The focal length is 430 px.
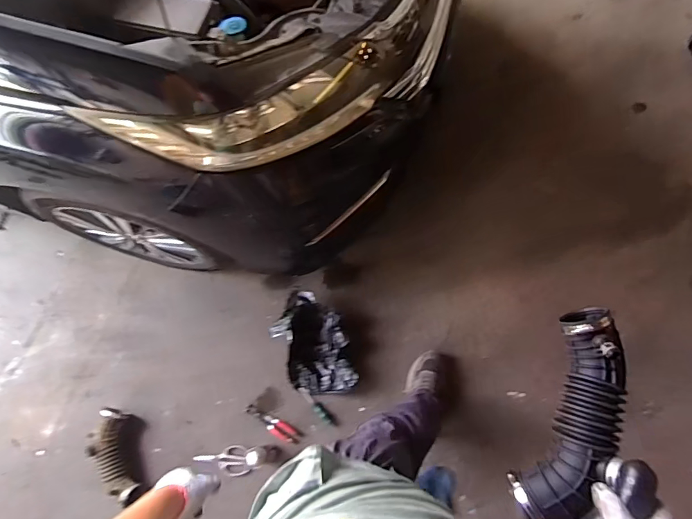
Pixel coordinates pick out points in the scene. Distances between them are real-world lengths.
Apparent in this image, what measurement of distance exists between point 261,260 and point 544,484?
107.1 cm

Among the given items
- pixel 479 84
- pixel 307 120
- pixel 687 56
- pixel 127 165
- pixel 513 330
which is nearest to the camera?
pixel 127 165

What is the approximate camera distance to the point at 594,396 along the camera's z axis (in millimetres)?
612

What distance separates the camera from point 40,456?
4.969 feet

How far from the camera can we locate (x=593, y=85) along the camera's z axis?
1.914 m

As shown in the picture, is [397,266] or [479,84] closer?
[397,266]

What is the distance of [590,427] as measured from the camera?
0.603 metres

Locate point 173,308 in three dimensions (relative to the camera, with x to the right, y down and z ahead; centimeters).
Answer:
(-68.0, 19.5, 172.8)

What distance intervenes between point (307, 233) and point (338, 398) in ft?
1.928

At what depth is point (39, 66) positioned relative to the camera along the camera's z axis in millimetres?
981

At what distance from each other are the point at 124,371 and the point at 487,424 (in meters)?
1.349

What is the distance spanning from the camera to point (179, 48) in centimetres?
84.7

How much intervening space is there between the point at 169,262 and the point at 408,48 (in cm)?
110.8

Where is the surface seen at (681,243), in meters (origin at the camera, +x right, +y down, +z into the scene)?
(1.481, -0.070, 1.845)

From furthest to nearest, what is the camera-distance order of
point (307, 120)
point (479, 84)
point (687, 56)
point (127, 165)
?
point (479, 84), point (687, 56), point (307, 120), point (127, 165)

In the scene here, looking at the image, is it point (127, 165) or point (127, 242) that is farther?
point (127, 242)

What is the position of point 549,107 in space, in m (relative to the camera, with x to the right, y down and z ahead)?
(0.973, -0.726, 2.026)

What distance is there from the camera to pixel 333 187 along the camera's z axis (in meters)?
1.487

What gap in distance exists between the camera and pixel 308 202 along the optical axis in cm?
143.6

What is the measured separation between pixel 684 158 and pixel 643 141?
0.194 meters

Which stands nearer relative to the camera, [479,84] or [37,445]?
[37,445]

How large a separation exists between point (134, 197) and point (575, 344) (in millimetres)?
1122

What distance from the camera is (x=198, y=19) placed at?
0.934 m
